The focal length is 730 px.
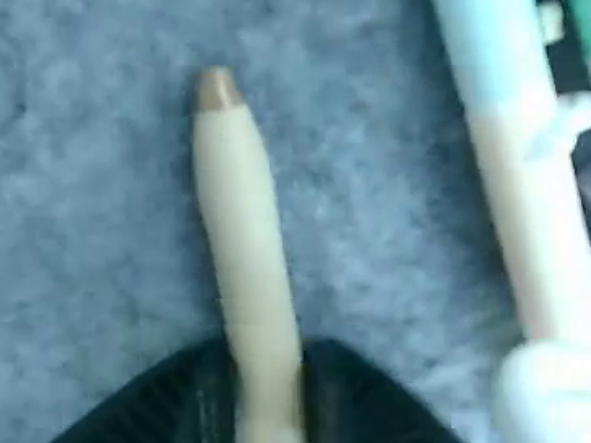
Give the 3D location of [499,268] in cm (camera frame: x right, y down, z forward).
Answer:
(3.4, 0.8, 12.4)

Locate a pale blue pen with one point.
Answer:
(481, 26)

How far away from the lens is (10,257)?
119mm

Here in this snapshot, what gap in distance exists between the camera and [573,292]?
11.5 cm

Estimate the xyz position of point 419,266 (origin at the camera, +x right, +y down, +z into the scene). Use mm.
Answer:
(21, 8, 123)

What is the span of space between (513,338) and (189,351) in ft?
0.185

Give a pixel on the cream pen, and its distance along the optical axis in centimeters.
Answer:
(241, 205), 11.3 centimeters

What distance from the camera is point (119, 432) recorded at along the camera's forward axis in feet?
0.325

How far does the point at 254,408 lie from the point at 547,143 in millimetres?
60

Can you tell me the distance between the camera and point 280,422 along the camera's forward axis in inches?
4.56

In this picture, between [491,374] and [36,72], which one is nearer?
[36,72]

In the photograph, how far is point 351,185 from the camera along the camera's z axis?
11.8 cm

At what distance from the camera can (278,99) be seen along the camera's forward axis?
113 millimetres

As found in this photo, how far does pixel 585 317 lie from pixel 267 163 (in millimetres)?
56

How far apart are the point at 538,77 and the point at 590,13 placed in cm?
1.1

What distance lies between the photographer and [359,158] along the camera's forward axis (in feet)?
0.383

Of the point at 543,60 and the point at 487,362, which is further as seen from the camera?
the point at 487,362

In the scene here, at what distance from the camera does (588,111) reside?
0.110 metres
